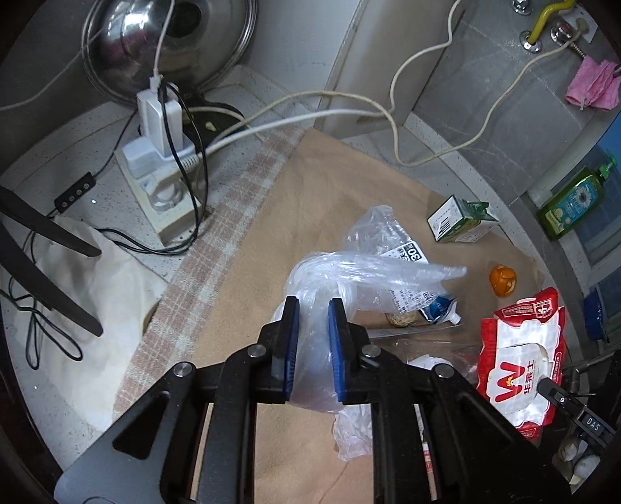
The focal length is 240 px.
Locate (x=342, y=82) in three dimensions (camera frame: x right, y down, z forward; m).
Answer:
(0.046, -0.241, 0.278)

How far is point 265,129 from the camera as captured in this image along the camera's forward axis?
0.749 ft

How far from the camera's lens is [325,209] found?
279 millimetres

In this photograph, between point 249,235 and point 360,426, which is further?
point 249,235

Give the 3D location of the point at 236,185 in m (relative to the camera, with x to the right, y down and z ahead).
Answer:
(-0.087, -0.078, 0.263)

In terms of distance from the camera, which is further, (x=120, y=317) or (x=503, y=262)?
(x=503, y=262)

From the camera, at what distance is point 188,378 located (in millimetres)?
63

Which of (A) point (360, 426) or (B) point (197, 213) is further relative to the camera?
(B) point (197, 213)

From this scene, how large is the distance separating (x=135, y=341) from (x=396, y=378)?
0.20 m

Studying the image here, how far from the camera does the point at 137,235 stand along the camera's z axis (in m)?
0.21

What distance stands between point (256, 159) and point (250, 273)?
0.521ft

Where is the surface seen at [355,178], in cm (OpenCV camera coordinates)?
(6.3, -10.3, 32.1)

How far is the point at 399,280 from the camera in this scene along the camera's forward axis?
0.14 meters

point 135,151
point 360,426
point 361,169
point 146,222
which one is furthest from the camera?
point 361,169

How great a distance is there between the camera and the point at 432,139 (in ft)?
1.53

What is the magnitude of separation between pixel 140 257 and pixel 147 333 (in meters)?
0.08

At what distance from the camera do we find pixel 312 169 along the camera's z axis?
30.3 centimetres

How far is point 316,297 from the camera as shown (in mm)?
120

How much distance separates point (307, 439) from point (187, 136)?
322 mm

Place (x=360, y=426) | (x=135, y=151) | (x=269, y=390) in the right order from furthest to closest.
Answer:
1. (x=135, y=151)
2. (x=360, y=426)
3. (x=269, y=390)

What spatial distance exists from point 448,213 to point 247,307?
0.902ft

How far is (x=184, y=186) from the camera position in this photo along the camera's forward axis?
0.22 metres

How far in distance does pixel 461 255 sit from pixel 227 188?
345mm
